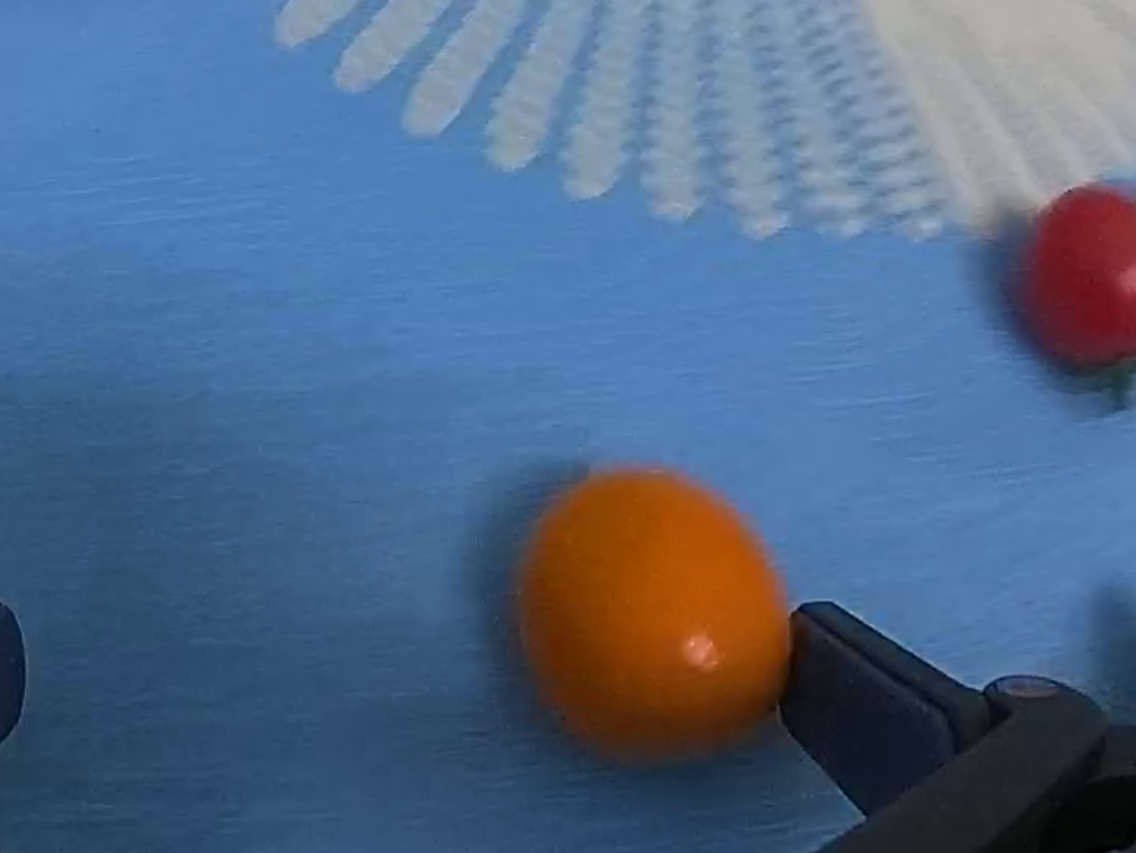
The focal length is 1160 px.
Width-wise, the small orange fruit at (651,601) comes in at 3.5 cm.
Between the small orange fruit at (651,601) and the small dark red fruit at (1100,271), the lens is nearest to the small orange fruit.
